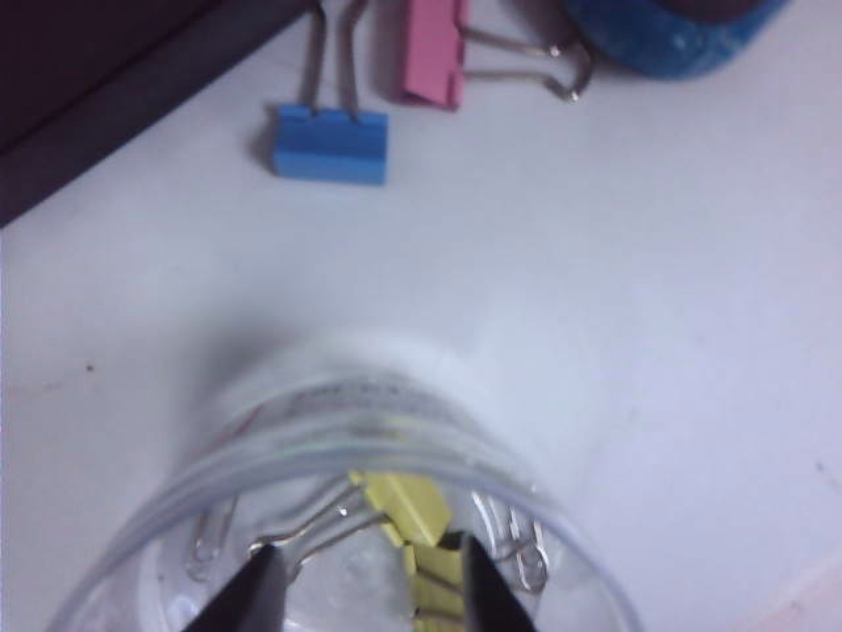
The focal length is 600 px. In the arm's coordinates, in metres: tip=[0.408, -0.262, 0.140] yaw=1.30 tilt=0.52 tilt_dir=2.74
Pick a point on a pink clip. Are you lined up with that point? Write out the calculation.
Pink clip: at (436, 53)
Where the gripper would land: (377, 474)
Gap right in the picture ~ 0.011 m
Gap up in the picture ~ 0.100 m
Picture right, in the arm's axes = (cos(yaw), sin(yaw)) = (cos(1.30), sin(1.30)) = (0.267, 0.964)
Picture up, in the arm's axes = (-sin(yaw), cos(yaw)) = (-0.964, 0.267)
Move = gap right * picture right + gap up * picture up = 0.011 * (0.267, 0.964) + 0.100 * (-0.964, 0.267) = (-0.093, 0.037) m
New position = tip + move = (0.408, -0.262) + (-0.093, 0.037) = (0.315, -0.225) m
Length of the move = sqrt((-0.093)**2 + 0.037**2) = 0.100 m
Lined up (within 0.02 m)? 0.100 >= 0.02, so no
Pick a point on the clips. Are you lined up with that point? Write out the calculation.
Clips: at (411, 507)
Where the gripper would land: (377, 474)
Gap right in the picture ~ 0.008 m
Gap up in the picture ~ -0.008 m
Picture right, in the arm's axes = (cos(yaw), sin(yaw)) = (cos(1.30), sin(1.30)) = (0.267, 0.964)
Picture up, in the arm's axes = (-sin(yaw), cos(yaw)) = (-0.964, 0.267)
Move = gap right * picture right + gap up * picture up = 0.008 * (0.267, 0.964) + (-0.008) * (-0.964, 0.267) = (0.010, 0.006) m
New position = tip + move = (0.408, -0.262) + (0.010, 0.006) = (0.418, -0.256) m
Length of the move = sqrt(0.010**2 + 0.006**2) = 0.012 m
Lined up (within 0.02 m)? 0.012 < 0.02, so yes
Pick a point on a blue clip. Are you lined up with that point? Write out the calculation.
Blue clip: at (332, 144)
Where the gripper would land: (377, 474)
Gap right in the picture ~ -0.013 m
Gap up in the picture ~ 0.077 m
Picture right, in the arm's axes = (cos(yaw), sin(yaw)) = (cos(1.30), sin(1.30)) = (0.267, 0.964)
Picture up, in the arm's axes = (-sin(yaw), cos(yaw)) = (-0.964, 0.267)
Move = gap right * picture right + gap up * picture up = -0.013 * (0.267, 0.964) + 0.077 * (-0.964, 0.267) = (-0.078, 0.008) m
New position = tip + move = (0.408, -0.262) + (-0.078, 0.008) = (0.330, -0.254) m
Length of the move = sqrt((-0.078)**2 + 0.008**2) = 0.078 m
Lined up (within 0.02 m)? 0.078 >= 0.02, so no
